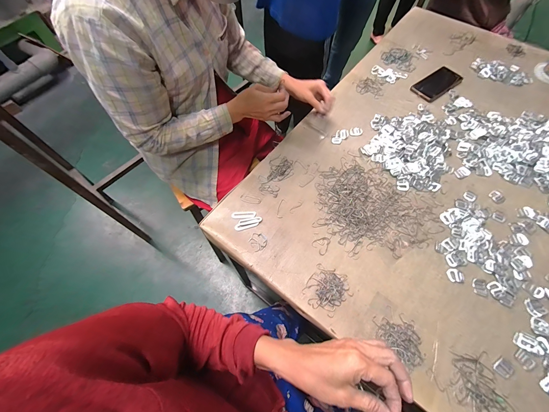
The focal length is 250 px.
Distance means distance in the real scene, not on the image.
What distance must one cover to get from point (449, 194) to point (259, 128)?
57.1 centimetres

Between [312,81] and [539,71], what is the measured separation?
0.822 m

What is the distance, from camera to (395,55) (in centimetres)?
86.2

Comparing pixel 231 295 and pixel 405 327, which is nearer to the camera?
pixel 405 327

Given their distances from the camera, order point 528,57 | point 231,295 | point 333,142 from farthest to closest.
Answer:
point 231,295, point 528,57, point 333,142

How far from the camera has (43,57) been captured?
1950mm

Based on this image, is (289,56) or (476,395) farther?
(289,56)

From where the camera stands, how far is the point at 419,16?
0.961m

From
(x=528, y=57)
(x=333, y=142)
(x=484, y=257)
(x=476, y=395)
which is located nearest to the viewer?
(x=476, y=395)

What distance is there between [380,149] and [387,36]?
0.560 metres

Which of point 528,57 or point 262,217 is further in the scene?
point 528,57

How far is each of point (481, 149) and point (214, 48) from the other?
0.732m

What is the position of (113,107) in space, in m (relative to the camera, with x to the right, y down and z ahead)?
(-0.309, -0.188, 0.472)

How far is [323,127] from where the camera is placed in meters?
0.706

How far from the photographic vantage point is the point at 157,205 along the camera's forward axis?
1.496 meters

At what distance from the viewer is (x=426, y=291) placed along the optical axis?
50.1 centimetres

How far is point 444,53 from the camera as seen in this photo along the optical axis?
0.875m

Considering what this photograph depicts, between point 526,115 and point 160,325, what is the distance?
105.7cm

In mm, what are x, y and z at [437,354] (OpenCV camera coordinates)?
(300, 272, 451)

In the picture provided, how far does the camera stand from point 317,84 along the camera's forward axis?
0.625m

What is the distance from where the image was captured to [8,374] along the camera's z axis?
14.1 cm

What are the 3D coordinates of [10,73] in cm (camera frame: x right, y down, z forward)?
(-202.6, -101.5, 188.7)

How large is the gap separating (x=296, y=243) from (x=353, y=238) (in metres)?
0.129
